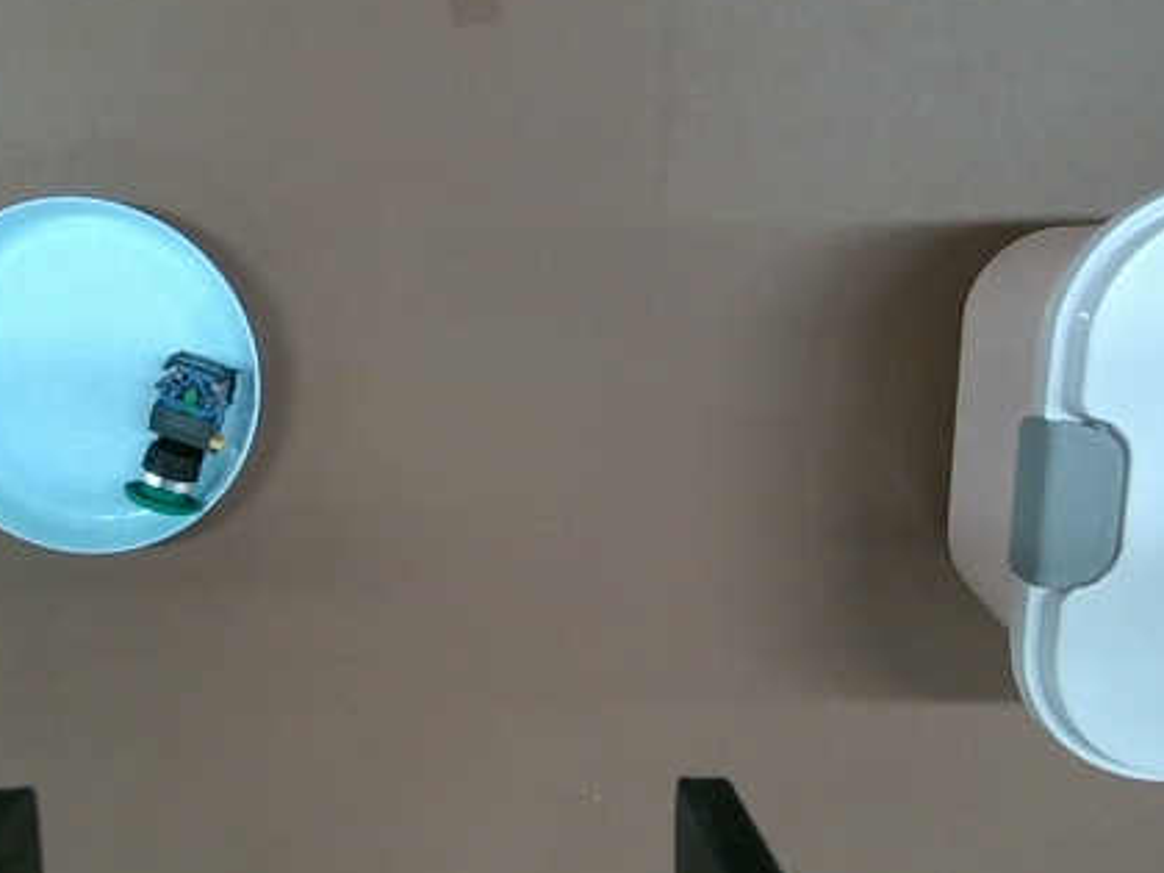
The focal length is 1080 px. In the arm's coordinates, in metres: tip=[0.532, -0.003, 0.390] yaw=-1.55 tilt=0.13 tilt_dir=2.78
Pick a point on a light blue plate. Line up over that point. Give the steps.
Light blue plate: pixel (45, 325)
Where the gripper would land: (449, 357)
Gap right in the picture: about -0.210 m
Gap up in the picture: about 0.018 m
Picture right, in the arm's axes = (cos(yaw), sin(yaw)) = (cos(-1.55), sin(-1.55)) = (0.021, -1.000)
Picture up, in the arm's axes = (-sin(yaw), cos(yaw)) = (1.000, 0.021)
Move = gap right * picture right + gap up * picture up = -0.210 * (0.021, -1.000) + 0.018 * (1.000, 0.021) = (0.014, 0.210) m
Target = tip + move = (0.532, -0.003) + (0.014, 0.210) = (0.546, 0.207) m
Distance to move = sqrt(0.014^2 + 0.210^2) = 0.210 m
Lined up before the move (within 0.02 m)? 0.210 >= 0.02, so no
